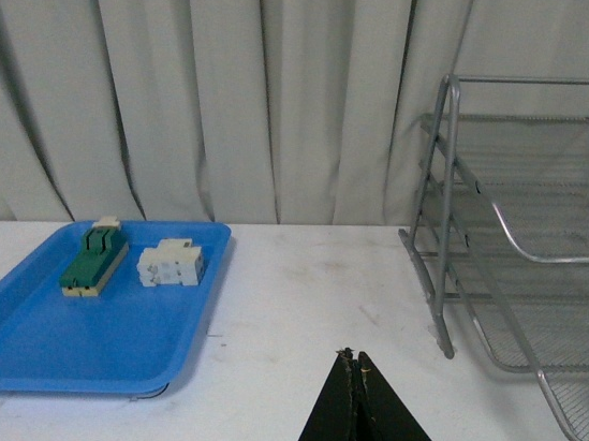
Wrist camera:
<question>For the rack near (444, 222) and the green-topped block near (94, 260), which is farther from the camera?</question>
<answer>green-topped block</answer>
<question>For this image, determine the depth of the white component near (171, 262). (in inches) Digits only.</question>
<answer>21.7</answer>
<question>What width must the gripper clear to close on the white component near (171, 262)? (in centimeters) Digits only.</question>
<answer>8.3</answer>
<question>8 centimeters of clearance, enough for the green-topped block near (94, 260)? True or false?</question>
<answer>true</answer>
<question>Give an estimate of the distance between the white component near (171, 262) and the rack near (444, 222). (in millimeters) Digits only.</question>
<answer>339</answer>
